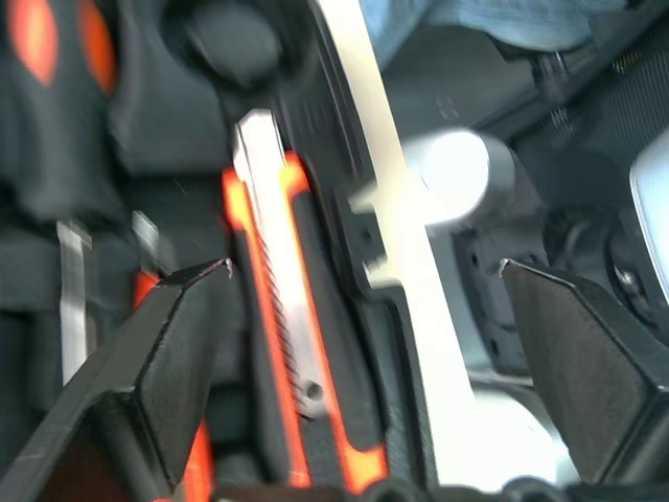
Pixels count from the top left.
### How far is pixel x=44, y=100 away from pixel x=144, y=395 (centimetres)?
Around 10.9 cm.

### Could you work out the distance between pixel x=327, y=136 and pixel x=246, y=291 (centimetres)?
Around 6.4 cm.

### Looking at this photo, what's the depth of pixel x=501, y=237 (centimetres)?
Around 35.2 cm.

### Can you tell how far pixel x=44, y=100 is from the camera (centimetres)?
Around 12.3 cm.

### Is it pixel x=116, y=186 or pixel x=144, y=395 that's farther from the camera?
Pixel x=116, y=186.

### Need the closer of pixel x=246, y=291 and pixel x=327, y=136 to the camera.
Pixel x=246, y=291.

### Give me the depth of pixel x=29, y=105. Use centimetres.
Around 12.2 cm.

